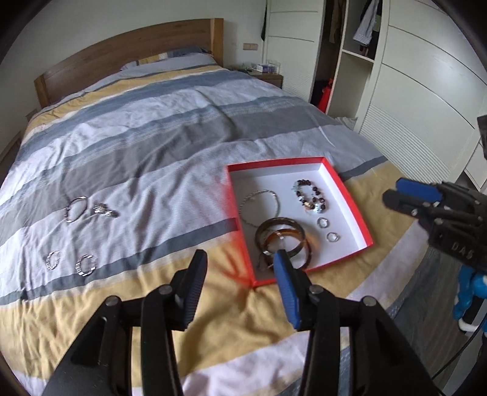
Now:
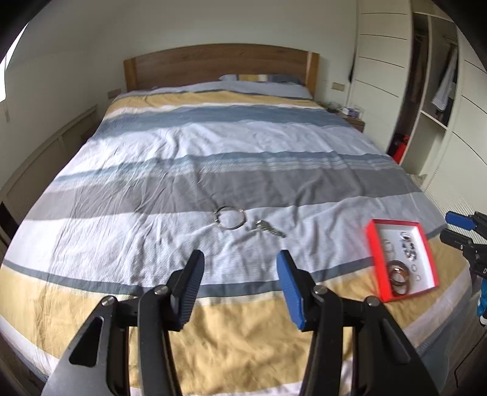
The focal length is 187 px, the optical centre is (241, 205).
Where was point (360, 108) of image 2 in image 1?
[276, 62]
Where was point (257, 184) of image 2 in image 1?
[107, 166]
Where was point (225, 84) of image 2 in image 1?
[123, 74]
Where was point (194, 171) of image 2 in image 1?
[63, 172]
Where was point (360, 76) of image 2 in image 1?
[273, 31]
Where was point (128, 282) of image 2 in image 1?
[19, 289]
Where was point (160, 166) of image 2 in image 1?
[45, 177]
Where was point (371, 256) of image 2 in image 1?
[227, 219]
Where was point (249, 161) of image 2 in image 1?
[109, 145]
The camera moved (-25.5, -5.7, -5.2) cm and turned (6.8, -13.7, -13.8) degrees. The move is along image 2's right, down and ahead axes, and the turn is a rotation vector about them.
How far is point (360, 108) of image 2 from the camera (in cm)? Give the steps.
Match in image 1: (276, 62)
Lens distortion: too large to triangulate
Estimated depth: about 148.0 cm
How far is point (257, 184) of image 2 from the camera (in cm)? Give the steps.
Match in image 1: (107, 166)
Lens distortion: too large to triangulate
Estimated depth: about 50.4 cm
